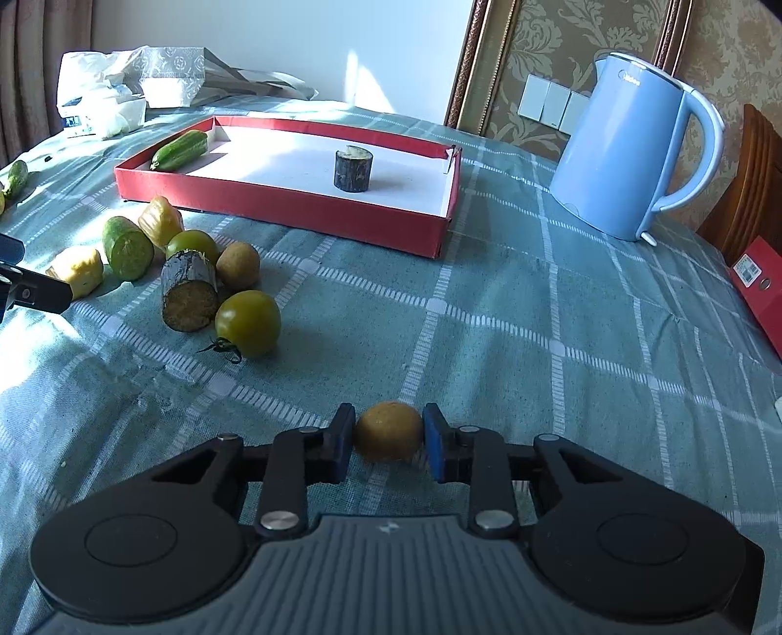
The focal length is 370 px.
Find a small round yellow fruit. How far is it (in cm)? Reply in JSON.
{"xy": [389, 433], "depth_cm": 12.9}
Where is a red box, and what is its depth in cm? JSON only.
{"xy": [264, 168], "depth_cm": 34.0}
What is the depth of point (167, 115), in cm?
47.9
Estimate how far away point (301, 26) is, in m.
0.620
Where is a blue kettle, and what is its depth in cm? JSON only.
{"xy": [612, 177], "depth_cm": 35.8}
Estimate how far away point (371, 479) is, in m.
0.149
